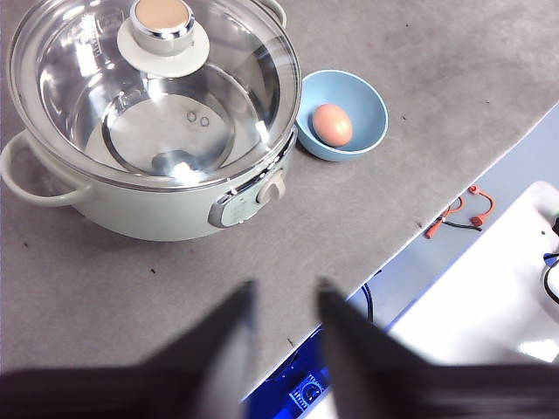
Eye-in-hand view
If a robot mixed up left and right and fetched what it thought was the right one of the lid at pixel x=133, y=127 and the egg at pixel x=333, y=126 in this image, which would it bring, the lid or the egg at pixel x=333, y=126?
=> the lid
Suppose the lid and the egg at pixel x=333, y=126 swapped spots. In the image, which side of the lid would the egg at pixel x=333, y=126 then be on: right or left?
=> left
